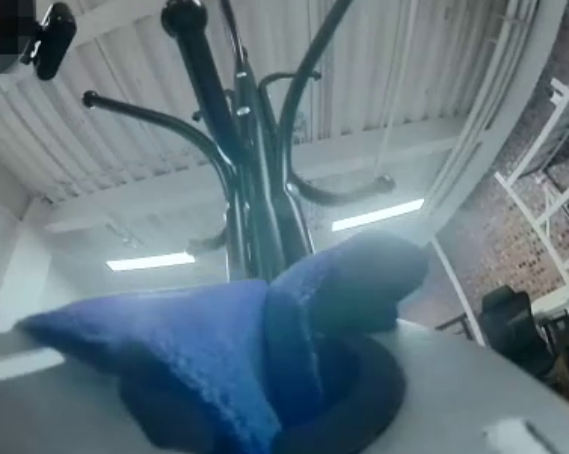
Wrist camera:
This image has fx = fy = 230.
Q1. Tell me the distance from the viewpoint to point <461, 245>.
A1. 123.8 in.

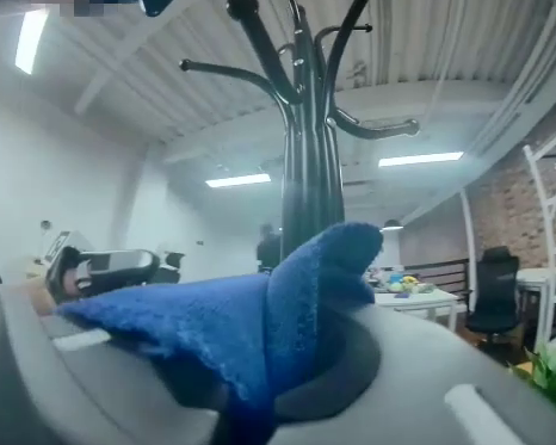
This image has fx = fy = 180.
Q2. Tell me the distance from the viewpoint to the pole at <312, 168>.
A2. 6.1 in.

